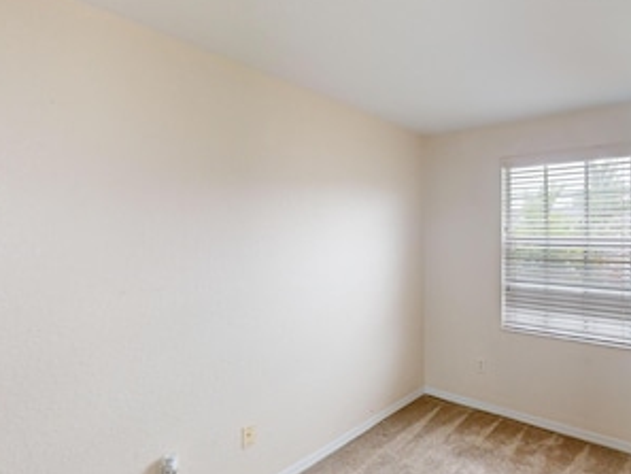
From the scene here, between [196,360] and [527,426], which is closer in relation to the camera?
[196,360]

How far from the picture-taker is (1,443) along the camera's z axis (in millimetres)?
1855

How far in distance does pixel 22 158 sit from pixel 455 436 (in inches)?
102

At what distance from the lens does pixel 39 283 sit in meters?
1.91

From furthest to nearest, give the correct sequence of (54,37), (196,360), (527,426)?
(527,426)
(196,360)
(54,37)

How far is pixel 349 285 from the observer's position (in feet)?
9.59

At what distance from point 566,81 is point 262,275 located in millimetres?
1903

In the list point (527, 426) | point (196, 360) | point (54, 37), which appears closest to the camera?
point (54, 37)

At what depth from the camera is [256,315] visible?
97.0 inches

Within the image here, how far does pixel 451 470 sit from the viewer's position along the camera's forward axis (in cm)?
239

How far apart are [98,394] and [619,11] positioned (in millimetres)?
2449

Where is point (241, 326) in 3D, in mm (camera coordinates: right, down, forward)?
(-296, 443, 2406)

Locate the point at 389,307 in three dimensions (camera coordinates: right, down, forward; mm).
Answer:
(596, 514, 3198)

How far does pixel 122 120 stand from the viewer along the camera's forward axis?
6.75ft

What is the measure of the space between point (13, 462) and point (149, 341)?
524mm

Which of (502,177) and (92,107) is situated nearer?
(92,107)

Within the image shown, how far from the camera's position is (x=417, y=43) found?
6.12 feet

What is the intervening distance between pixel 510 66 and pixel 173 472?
2.38 meters

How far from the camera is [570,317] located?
2564 millimetres

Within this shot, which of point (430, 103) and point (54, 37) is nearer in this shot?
point (54, 37)

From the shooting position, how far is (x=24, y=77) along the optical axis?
187 cm

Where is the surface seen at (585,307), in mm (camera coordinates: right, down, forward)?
(1762, 466, 2485)

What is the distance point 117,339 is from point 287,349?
2.76 ft
